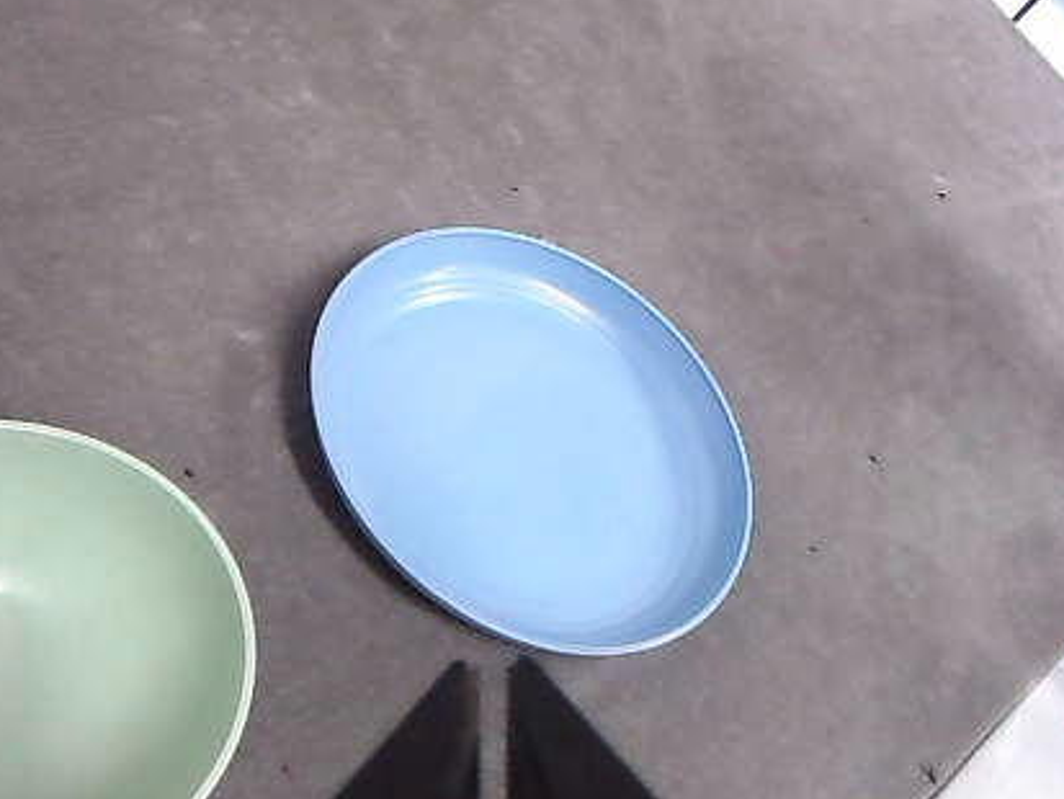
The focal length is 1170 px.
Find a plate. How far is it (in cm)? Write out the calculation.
Pixel: (532, 439)
Edges: (356, 266), (704, 614)
Size in pixels = √((704 − 356)² + (614 − 266)²) = 492 px
True size ≈ 19.7 cm
Distance = focal length × true size ÷ size in pixels = 1170 × 19.7 ÷ 492 = 46.8 cm
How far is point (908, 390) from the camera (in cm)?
63.4
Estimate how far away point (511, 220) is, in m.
0.570
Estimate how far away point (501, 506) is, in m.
0.465
